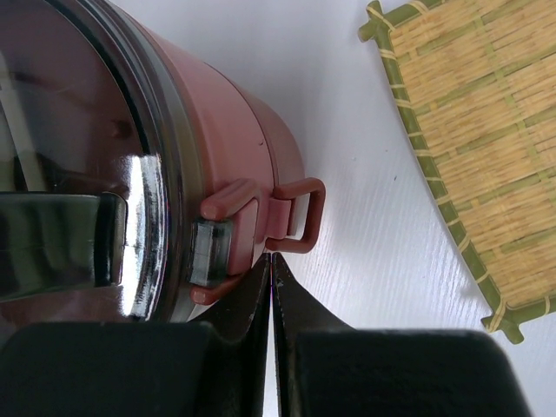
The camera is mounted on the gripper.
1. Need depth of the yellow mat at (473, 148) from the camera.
21.8 centimeters
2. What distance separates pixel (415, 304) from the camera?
24.3 centimeters
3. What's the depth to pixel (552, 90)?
20.4 centimeters
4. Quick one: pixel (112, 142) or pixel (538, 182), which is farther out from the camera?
pixel (538, 182)
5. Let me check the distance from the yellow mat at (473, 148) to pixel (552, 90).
5.3 centimeters
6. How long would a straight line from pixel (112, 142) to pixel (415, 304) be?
22.3 centimeters
